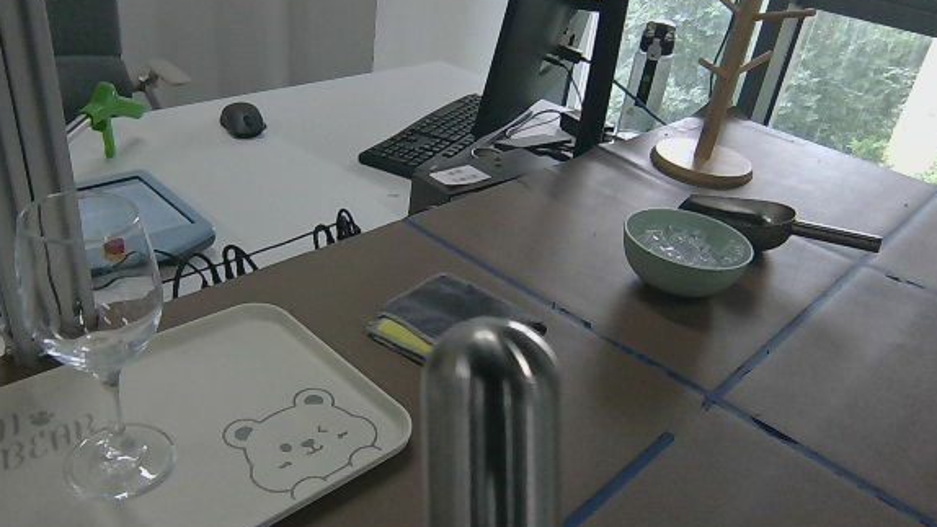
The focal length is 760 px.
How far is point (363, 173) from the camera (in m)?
1.000
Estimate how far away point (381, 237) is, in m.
0.718
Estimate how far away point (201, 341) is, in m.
0.573
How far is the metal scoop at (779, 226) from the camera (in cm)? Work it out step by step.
Actual size ≈ 4.6 cm
Opposite edges: (777, 245), (783, 204)
Size in pixels = sqrt((783 - 777)^2 + (245 - 204)^2) = 41 px
Distance = focal length * actual size / size in pixels = 760 * 4.6 / 41 = 85.3 cm
